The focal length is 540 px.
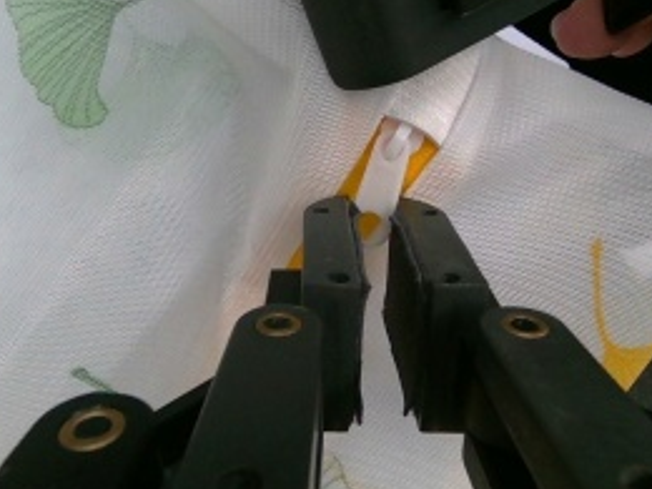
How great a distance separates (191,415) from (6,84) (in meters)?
0.15

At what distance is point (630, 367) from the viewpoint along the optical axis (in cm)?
12.9

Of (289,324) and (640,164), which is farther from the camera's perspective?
(640,164)

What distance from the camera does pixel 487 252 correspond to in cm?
11.8

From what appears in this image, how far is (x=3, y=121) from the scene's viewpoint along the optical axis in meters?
0.16

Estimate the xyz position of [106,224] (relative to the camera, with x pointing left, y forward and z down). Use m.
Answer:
(0.062, 0.155, -0.006)

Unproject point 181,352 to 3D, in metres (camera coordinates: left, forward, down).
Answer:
(0.038, 0.144, 0.029)

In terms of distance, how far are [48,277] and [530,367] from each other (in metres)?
0.13

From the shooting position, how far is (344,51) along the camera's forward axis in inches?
3.44

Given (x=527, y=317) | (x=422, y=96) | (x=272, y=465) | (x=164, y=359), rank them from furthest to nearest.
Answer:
(x=164, y=359)
(x=422, y=96)
(x=527, y=317)
(x=272, y=465)

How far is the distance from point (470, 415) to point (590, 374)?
2.2 cm

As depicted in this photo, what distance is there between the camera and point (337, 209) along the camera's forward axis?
0.339ft

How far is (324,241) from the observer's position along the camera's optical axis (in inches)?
3.64

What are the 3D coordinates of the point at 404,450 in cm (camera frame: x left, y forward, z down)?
(-2.2, 15.2, 5.8)

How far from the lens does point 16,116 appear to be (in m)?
0.16

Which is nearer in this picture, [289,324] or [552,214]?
[289,324]

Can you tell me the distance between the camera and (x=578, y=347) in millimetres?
67

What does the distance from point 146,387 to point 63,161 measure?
73mm

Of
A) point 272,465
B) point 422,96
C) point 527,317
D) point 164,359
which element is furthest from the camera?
point 164,359

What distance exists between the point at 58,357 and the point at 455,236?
0.344 ft

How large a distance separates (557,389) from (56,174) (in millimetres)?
149

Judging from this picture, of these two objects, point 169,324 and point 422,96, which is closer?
point 422,96

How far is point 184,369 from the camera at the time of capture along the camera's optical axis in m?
0.14
